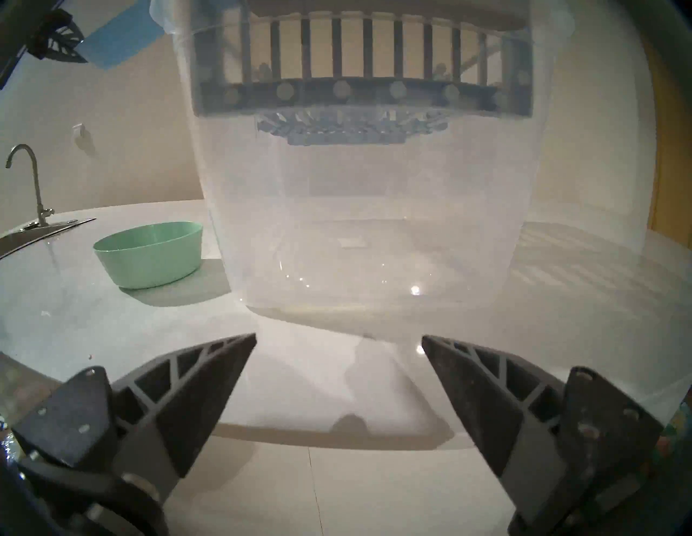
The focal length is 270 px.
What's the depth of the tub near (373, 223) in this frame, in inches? 7.1
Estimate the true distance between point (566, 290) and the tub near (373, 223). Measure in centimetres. 21.5
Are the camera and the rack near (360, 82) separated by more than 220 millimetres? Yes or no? No.
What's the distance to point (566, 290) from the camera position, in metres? 0.231
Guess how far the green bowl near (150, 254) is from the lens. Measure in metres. 0.229
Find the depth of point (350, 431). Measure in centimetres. 11.4
